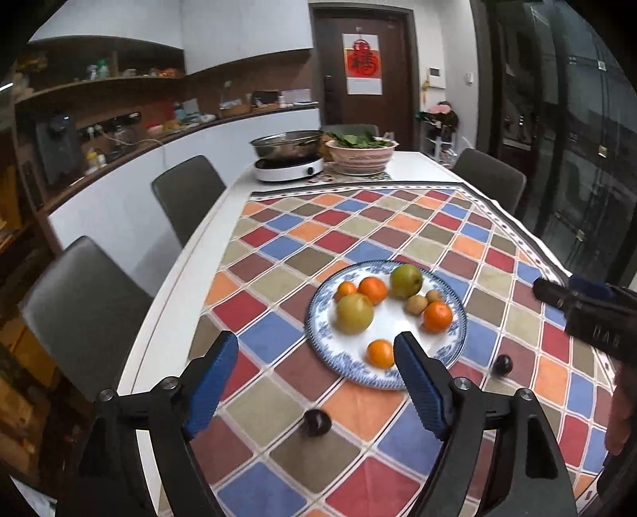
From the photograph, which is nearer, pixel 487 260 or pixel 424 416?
pixel 424 416

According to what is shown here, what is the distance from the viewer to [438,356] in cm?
25.5

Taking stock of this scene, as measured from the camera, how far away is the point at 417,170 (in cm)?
83.5

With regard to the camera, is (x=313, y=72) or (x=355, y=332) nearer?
(x=355, y=332)

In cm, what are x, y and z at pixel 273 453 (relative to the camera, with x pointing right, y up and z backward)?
(-4.3, -18.6, -19.6)

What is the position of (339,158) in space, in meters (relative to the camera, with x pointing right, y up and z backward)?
(0.078, 0.370, -0.746)

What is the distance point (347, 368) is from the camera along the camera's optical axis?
25.7 cm

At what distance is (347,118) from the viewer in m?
2.024

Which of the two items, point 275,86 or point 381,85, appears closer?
point 275,86

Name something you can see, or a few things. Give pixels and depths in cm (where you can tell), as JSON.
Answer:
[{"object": "red paper poster", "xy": [362, 64], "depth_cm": 166.2}, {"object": "cluttered counter", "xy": [167, 131]}, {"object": "long white table", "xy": [191, 254], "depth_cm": 49.6}, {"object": "white wall", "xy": [247, 28]}]

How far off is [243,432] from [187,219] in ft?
2.448

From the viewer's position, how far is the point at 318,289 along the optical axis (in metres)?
0.358

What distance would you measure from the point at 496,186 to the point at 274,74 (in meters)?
1.941

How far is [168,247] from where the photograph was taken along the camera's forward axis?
1.138 m

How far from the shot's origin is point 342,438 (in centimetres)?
20.5

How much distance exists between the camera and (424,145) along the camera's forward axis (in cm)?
198.0

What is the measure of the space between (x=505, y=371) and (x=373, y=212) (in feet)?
1.465

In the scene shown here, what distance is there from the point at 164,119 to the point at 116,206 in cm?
136.7
